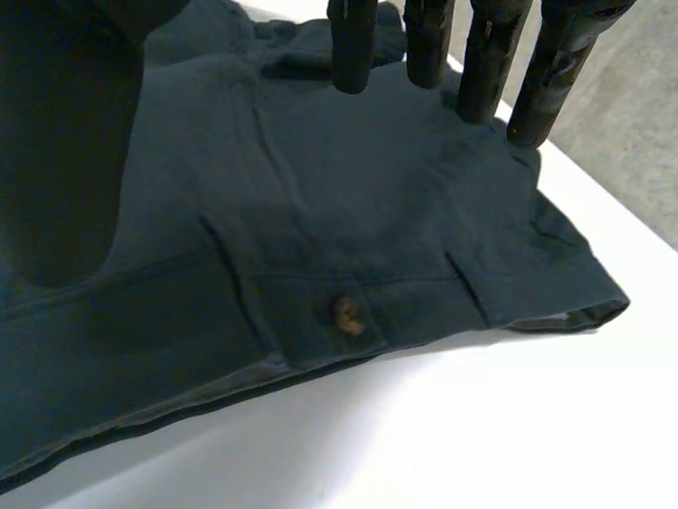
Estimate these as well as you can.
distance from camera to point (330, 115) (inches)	11.6
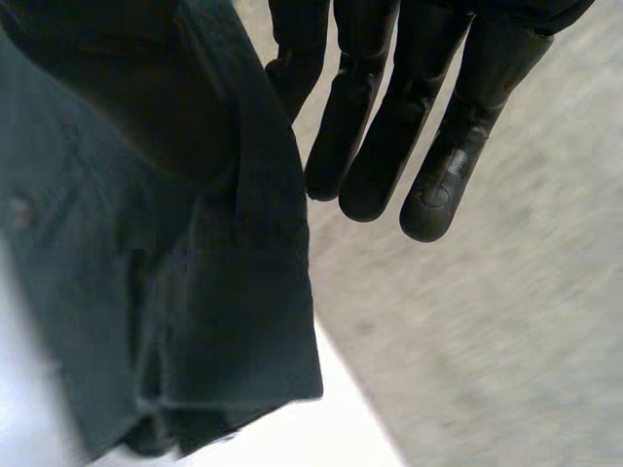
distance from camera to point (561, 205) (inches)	22.4
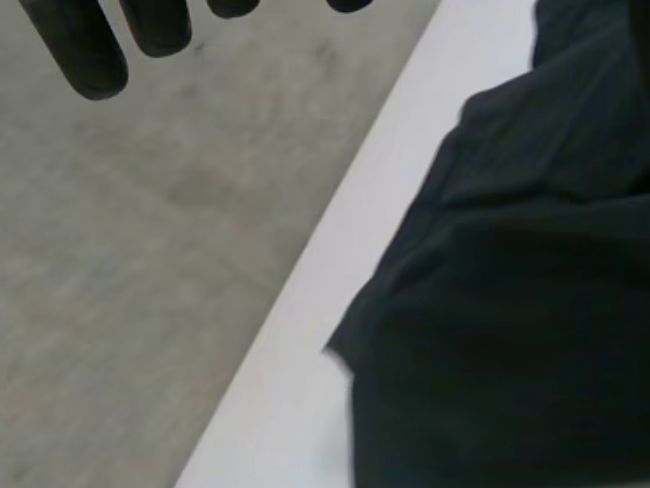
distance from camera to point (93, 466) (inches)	19.8
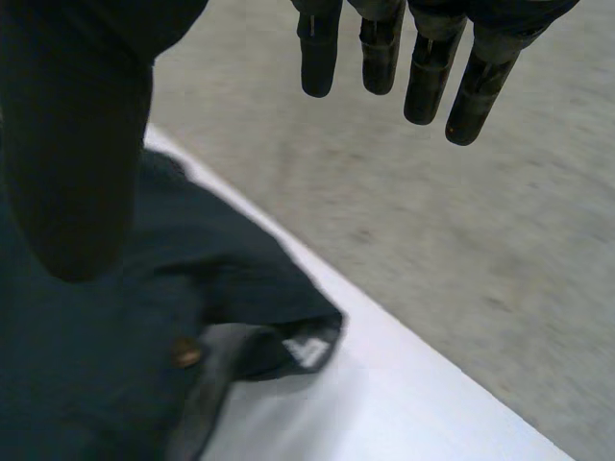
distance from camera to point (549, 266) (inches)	19.0
